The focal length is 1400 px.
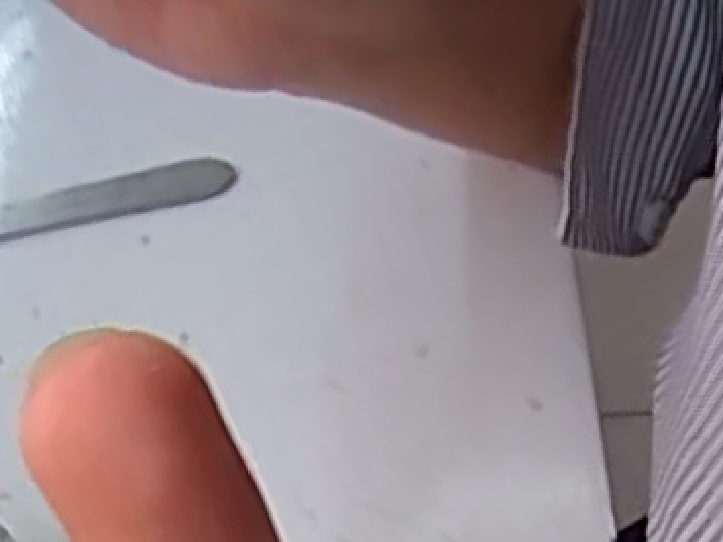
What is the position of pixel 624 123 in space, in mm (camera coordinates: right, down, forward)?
(61, -34, 319)

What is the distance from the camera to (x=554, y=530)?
0.962ft

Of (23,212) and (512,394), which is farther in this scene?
(23,212)

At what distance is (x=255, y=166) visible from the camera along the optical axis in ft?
1.199

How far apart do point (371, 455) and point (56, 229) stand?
0.103 meters

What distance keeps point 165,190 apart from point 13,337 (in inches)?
2.20

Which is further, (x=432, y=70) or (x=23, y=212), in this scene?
(x=23, y=212)

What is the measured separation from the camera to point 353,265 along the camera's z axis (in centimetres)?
34.4

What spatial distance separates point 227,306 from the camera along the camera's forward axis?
33.8 cm

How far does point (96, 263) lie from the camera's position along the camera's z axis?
0.347m

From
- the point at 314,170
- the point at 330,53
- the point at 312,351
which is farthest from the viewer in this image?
the point at 314,170

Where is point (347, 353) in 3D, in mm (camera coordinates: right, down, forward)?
(-3, 19, 326)

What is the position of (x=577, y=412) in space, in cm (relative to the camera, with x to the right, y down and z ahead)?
(4.8, 3.2, 30.9)

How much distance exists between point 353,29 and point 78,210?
0.122m

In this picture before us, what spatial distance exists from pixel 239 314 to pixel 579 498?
3.67 inches

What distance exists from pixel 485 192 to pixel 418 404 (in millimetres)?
64

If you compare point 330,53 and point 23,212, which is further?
point 23,212

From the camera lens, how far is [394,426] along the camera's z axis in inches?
12.26

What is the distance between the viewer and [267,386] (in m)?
0.320

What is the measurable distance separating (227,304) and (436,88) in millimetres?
82

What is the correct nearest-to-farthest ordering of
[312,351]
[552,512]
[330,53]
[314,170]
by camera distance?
1. [330,53]
2. [552,512]
3. [312,351]
4. [314,170]

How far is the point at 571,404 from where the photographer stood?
12.22 inches

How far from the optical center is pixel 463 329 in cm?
32.7
